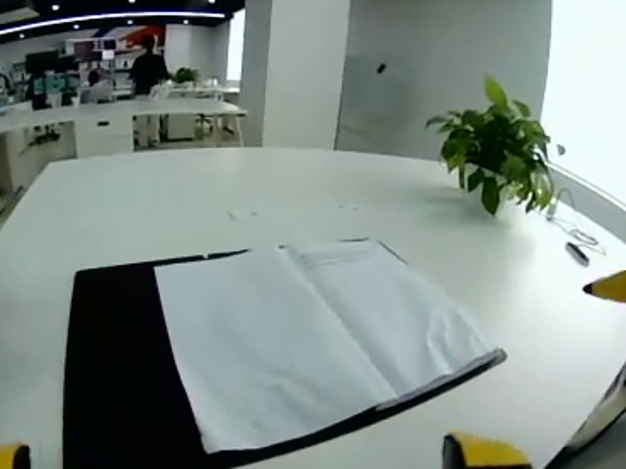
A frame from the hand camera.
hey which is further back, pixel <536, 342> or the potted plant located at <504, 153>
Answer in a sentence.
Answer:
That's the potted plant located at <504, 153>.
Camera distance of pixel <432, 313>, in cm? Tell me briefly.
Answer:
43.4cm.
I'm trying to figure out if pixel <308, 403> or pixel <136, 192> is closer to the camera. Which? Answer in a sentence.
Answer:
Pixel <308, 403> is nearer the lens.
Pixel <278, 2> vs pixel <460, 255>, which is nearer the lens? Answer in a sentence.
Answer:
Pixel <460, 255> is closer.
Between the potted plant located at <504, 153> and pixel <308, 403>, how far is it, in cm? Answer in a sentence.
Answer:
I'd say 85.4cm.
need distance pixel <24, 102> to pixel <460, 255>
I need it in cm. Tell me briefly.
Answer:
Best guess: 574.8cm.
